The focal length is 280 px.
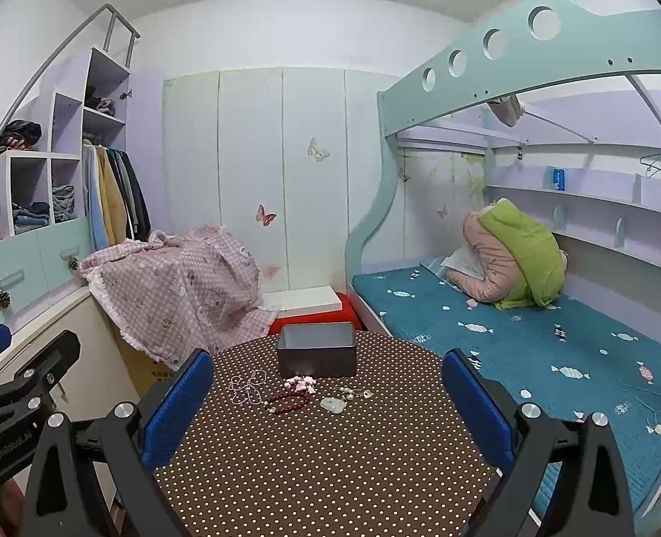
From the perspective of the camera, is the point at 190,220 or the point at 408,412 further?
the point at 190,220

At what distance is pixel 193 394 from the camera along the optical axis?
9.0cm

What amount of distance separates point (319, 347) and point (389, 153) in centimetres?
156.4

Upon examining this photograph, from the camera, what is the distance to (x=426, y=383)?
0.46 metres

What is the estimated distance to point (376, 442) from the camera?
34.1 centimetres

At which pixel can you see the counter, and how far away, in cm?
(328, 478), 28.7 cm

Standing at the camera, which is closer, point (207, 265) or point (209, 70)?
point (207, 265)

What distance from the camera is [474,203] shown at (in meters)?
1.95

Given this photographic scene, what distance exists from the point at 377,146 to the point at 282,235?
842mm

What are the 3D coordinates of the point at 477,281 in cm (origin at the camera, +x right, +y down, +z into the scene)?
(80.5, 6.7, 140.5)

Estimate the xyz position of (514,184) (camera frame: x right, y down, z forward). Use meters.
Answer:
(1.308, -0.599, 1.646)

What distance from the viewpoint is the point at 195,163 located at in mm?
1497

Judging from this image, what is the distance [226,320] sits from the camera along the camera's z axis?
51.71 inches

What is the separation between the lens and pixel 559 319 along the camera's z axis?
1076 mm

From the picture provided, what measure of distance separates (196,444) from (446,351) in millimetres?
937

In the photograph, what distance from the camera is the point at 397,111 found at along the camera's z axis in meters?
1.42

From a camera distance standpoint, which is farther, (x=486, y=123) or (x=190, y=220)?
(x=486, y=123)

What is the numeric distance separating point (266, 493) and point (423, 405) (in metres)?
0.27
